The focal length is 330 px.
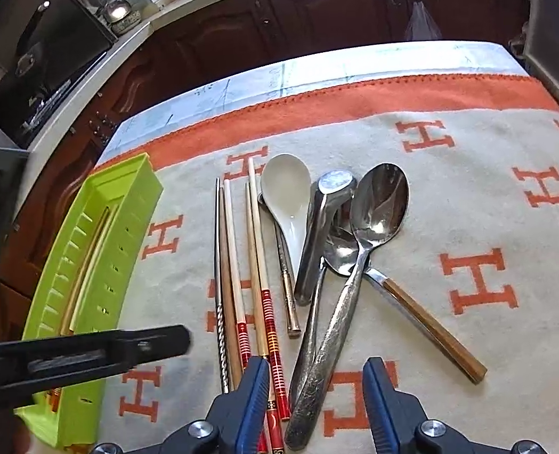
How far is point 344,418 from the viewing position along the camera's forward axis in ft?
0.55

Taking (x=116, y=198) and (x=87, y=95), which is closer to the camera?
(x=116, y=198)

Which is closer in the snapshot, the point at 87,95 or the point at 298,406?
the point at 298,406

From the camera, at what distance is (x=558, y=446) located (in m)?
0.10

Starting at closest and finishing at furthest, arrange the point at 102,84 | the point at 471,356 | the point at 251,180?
the point at 471,356
the point at 251,180
the point at 102,84

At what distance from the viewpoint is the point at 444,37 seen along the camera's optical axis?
2.501 ft

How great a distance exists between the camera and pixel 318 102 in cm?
36.0

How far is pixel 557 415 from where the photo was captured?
115 mm

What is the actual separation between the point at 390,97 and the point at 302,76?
144 millimetres

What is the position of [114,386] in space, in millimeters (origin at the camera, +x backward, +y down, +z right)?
(-238, 131, -151)

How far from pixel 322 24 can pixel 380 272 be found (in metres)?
0.88

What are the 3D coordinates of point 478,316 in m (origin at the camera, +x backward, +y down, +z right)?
(-0.172, 0.052, 0.125)

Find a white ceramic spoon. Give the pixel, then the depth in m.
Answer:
[285, 188], 0.268 m

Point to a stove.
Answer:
[32,82]

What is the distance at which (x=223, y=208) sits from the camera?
11.97 inches

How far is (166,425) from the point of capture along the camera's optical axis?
0.659 feet

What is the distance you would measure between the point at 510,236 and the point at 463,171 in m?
0.07

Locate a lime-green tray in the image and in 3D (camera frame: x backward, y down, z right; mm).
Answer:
(122, 242), at (-297, 9, -154)

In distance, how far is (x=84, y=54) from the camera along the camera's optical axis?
0.80 metres

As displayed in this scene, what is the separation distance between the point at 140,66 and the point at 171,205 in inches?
27.72

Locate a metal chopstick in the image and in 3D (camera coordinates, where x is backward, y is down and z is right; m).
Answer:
(217, 253), at (-0.273, 0.022, -0.052)
